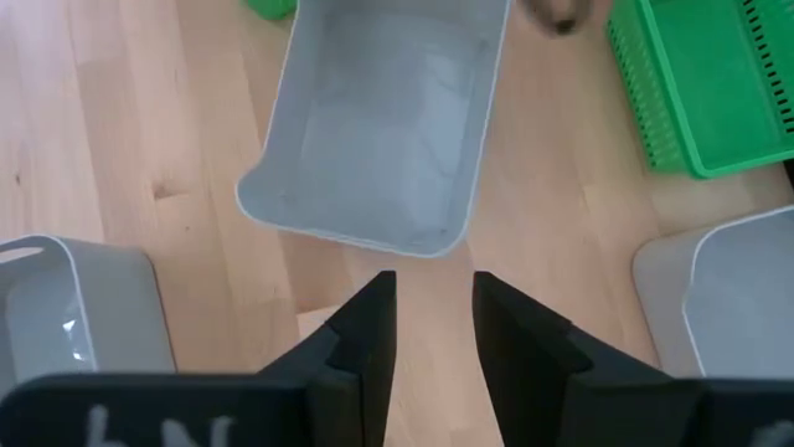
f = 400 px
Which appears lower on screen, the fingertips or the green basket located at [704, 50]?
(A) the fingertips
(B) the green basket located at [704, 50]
A
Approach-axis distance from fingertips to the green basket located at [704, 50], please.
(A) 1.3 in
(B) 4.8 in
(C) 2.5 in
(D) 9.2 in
D
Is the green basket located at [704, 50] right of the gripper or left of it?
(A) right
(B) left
A
